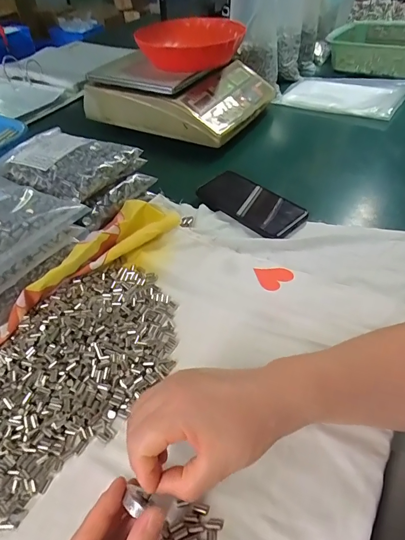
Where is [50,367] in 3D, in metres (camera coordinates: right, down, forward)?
(-0.144, 0.092, 0.348)

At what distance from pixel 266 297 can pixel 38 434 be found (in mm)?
265

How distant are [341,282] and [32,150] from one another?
440mm

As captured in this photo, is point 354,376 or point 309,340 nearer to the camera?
point 354,376

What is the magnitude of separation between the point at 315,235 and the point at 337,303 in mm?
110

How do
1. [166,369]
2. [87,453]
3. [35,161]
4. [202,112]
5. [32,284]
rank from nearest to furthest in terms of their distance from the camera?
1. [87,453]
2. [166,369]
3. [32,284]
4. [35,161]
5. [202,112]

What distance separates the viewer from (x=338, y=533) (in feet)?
0.868

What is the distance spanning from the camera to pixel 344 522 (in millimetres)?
268

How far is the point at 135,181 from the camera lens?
52.4 cm

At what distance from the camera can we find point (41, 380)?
34.2cm

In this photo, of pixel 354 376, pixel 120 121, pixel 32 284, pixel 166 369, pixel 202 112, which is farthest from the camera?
pixel 120 121

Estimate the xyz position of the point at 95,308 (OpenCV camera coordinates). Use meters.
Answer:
(-0.119, 0.043, 0.408)

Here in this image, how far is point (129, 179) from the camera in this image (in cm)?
52.1

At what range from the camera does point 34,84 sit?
3.075 feet

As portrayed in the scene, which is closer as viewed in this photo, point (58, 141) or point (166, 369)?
point (166, 369)

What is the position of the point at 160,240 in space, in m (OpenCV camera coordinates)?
(-0.056, -0.039, 0.491)

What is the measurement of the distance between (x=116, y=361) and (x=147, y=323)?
58mm

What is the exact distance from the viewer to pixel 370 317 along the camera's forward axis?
0.397 meters

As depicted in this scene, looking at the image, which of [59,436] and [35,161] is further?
[35,161]

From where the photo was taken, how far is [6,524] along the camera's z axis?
0.906 feet

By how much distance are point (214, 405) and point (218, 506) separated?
103 millimetres

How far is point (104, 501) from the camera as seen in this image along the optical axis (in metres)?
0.231

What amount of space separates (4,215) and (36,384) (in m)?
0.178
